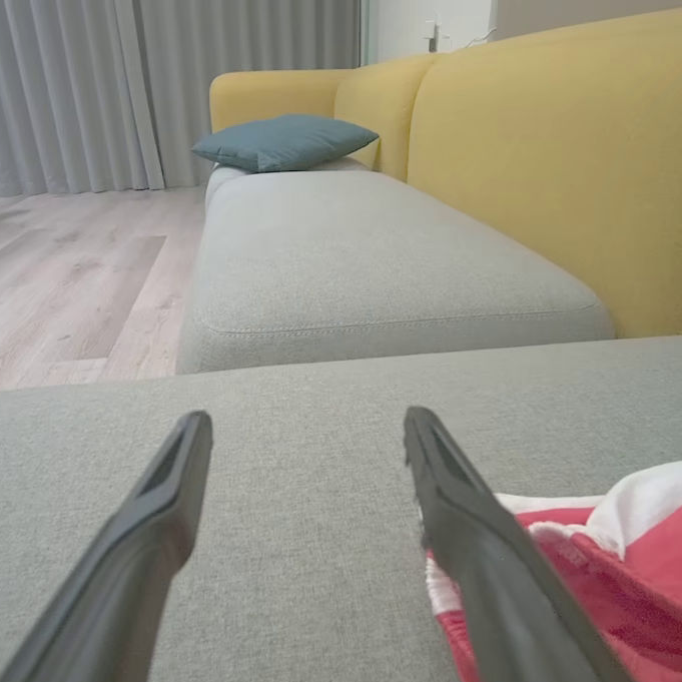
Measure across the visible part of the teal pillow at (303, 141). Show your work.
Physical size ≈ 65.6 cm
Edges: (192, 149), (378, 136)
Size in the image = sqrt((378 - 192)^2 + (149 - 136)^2) = 186 px
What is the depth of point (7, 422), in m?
0.356
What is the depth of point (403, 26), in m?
2.323
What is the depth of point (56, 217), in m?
2.730
